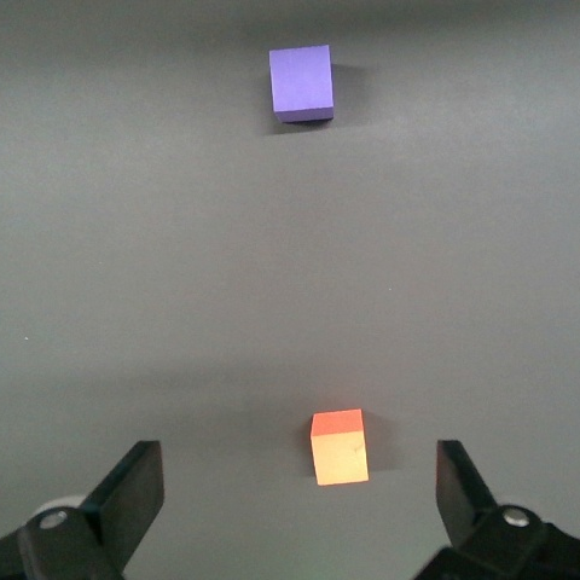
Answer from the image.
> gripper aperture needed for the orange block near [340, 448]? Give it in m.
0.063 m
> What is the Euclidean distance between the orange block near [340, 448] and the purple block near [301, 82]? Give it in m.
0.404 m
